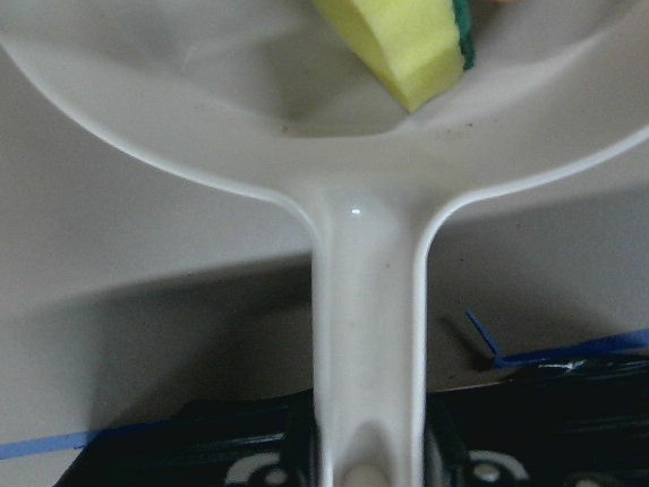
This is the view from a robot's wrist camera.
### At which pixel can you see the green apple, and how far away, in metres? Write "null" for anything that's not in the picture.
null

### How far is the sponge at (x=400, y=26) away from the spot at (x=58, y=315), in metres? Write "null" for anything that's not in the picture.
0.20 m.

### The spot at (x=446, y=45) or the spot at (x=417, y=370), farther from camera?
The spot at (x=446, y=45).

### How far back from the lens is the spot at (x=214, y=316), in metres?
0.25 m.

